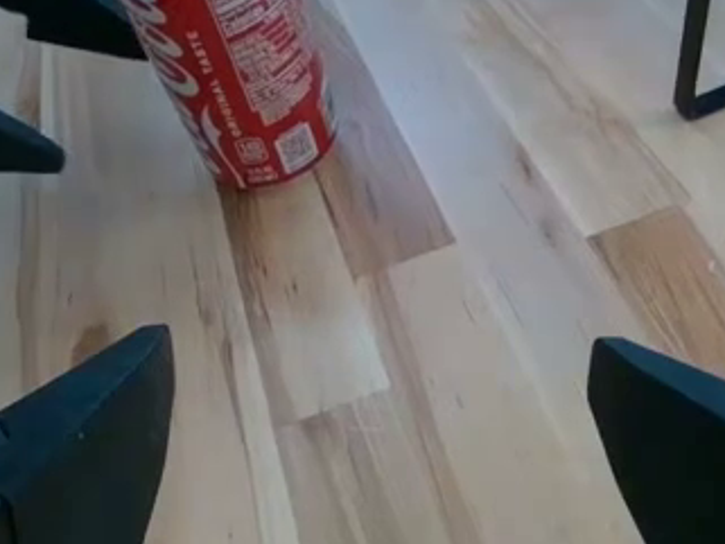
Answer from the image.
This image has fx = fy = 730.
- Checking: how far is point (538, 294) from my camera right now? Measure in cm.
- The camera is 27.1 cm from point (538, 294).
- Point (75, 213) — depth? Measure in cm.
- It's about 34.5 cm away.
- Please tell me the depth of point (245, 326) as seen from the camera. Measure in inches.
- That's 11.3 in.
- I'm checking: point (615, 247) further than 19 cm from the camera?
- yes
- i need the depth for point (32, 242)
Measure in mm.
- It's roughly 339 mm from the lens.
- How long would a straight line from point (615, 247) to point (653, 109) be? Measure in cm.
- Roughly 7.7 cm.
